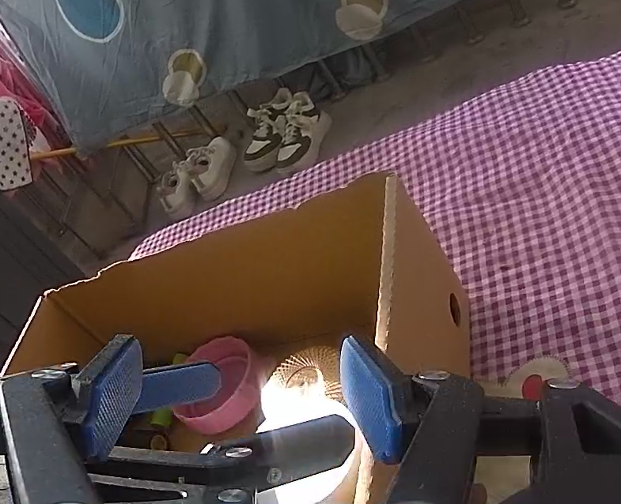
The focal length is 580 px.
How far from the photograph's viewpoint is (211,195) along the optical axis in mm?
1621

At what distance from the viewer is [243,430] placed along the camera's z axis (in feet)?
1.21

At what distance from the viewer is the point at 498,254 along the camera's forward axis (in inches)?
14.41

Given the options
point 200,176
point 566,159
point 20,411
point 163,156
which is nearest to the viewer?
point 20,411

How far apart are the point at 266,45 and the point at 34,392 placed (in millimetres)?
1537

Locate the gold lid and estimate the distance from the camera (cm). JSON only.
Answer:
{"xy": [307, 367], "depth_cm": 32.6}

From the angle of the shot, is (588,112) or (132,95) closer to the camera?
(588,112)

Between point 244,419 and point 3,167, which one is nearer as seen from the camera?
point 244,419

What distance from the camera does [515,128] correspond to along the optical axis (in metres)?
0.42

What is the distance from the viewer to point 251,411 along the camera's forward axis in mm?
378

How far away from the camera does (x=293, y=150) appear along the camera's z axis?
146.2 cm

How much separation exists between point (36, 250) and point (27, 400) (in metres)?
1.38

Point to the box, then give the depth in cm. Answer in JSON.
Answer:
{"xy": [287, 292], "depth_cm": 37.0}

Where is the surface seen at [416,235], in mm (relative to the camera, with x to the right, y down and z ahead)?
(52, -8, 290)

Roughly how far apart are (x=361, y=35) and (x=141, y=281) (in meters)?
1.25

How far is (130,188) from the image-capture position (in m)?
1.87

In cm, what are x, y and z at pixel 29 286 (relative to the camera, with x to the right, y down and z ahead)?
(-65.6, 9.0, 128.3)

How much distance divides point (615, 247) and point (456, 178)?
0.15 m

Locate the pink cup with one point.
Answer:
[227,395]

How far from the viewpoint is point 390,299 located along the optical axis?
0.776ft
